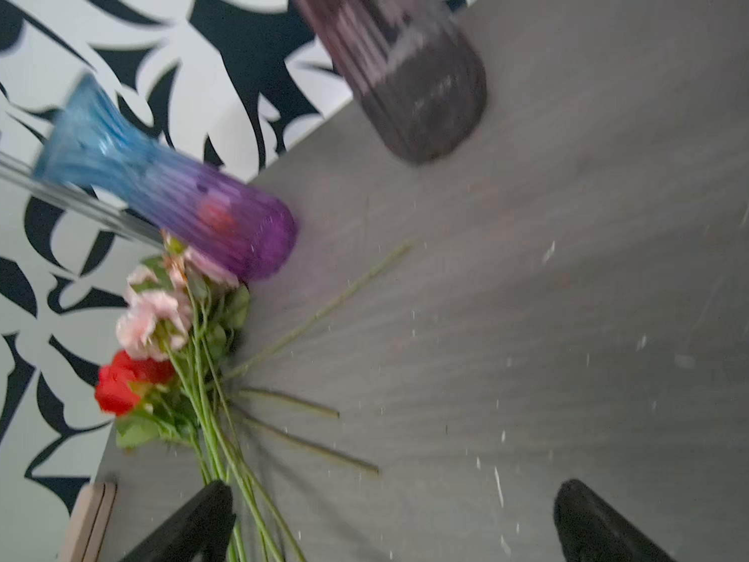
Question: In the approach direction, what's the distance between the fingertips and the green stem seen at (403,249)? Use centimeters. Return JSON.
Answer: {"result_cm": 23.6}

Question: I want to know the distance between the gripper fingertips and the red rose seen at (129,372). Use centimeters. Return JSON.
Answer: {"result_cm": 40.5}

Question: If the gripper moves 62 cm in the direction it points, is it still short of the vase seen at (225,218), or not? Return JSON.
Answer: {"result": false}

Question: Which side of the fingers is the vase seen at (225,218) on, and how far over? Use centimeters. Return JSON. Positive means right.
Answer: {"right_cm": -18.7}

